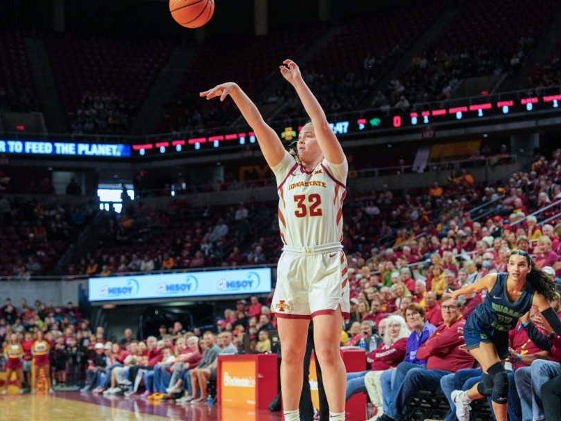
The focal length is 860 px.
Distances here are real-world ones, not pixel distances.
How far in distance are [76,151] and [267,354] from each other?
2129cm

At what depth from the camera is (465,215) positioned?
71.7 feet

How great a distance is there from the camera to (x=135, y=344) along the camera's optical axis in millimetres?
19180

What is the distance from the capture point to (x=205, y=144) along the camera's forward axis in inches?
1249

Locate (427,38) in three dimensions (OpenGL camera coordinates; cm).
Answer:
(567, 664, -3318)

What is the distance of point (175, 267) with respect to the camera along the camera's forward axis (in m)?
26.8

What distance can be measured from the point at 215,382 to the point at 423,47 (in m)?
20.7

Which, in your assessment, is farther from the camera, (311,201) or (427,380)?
(427,380)

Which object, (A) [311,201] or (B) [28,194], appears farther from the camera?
(B) [28,194]

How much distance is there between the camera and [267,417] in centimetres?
1105

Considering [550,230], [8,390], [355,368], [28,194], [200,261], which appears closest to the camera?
[355,368]

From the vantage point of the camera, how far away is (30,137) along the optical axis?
31830 mm

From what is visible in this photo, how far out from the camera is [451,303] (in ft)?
28.1

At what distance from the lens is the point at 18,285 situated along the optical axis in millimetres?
28181

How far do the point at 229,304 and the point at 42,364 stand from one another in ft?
19.2

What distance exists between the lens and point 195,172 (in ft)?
116

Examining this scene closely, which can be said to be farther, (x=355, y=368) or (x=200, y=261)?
(x=200, y=261)

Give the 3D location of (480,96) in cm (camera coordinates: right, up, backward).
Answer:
(643, 366, -2758)

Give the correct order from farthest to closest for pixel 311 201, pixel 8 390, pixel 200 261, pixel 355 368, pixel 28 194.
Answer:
1. pixel 28 194
2. pixel 200 261
3. pixel 8 390
4. pixel 355 368
5. pixel 311 201

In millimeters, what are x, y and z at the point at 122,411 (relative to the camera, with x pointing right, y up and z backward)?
(-2429, -3090, -13196)

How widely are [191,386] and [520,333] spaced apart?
8.81m

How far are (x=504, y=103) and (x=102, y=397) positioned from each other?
627 inches

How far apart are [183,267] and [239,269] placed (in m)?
3.46
